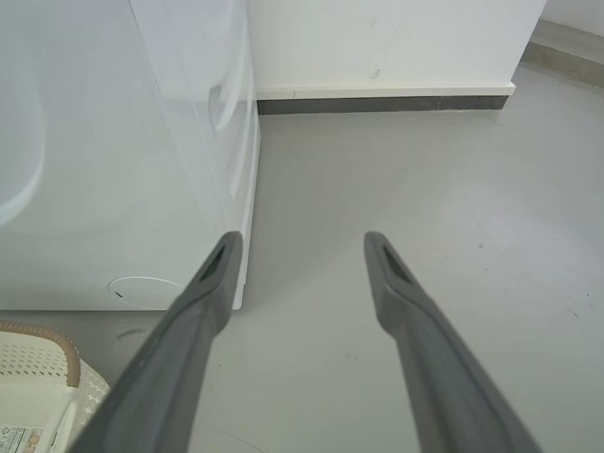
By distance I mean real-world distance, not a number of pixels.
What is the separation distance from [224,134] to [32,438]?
476 mm

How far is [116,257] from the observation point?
0.351 metres

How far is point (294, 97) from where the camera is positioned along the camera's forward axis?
2.704ft

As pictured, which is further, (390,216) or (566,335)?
(390,216)

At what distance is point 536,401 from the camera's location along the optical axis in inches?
16.30

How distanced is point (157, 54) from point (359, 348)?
43.9 cm

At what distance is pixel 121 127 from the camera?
0.721 ft

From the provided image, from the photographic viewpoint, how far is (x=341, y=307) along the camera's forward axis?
50.8cm

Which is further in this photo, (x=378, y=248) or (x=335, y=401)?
(x=335, y=401)

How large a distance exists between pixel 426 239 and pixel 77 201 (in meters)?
0.548

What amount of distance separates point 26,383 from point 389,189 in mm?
713

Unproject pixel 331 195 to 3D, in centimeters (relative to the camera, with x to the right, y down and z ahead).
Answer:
(6.2, -6.7, 66.8)

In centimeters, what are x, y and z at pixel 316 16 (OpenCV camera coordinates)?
(3.2, -47.6, 68.2)

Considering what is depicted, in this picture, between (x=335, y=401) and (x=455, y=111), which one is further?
(x=455, y=111)

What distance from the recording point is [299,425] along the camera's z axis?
40.2cm

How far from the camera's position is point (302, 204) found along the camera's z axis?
655 millimetres

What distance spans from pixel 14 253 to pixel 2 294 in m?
0.142

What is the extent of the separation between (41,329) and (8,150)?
19.3 centimetres

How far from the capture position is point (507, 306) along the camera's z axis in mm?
504

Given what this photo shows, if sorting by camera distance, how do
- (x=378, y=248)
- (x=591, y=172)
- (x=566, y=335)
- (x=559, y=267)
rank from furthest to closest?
(x=591, y=172), (x=559, y=267), (x=566, y=335), (x=378, y=248)

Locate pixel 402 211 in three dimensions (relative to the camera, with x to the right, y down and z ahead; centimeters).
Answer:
(20.6, -3.3, 63.8)

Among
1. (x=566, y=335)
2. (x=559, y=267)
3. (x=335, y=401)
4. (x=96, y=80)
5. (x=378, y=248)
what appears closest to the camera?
(x=378, y=248)

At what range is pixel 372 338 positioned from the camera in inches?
18.69
